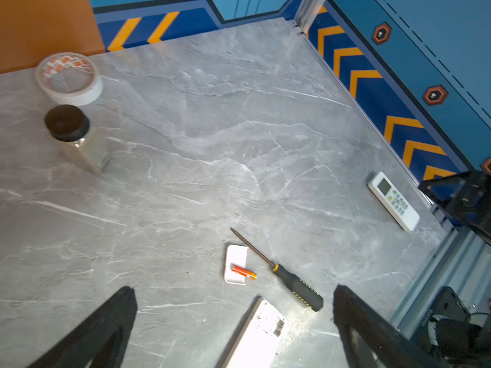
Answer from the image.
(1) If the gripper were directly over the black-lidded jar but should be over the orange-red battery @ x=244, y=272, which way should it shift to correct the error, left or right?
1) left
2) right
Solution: 2)
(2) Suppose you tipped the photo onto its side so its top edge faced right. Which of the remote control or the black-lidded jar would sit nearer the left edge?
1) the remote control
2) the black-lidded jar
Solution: 1)
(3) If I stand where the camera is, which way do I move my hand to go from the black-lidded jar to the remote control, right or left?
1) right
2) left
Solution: 1)
